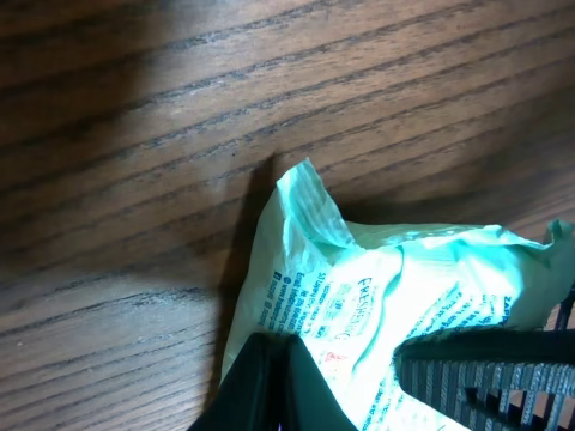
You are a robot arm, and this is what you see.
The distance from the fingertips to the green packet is 0.027 m.
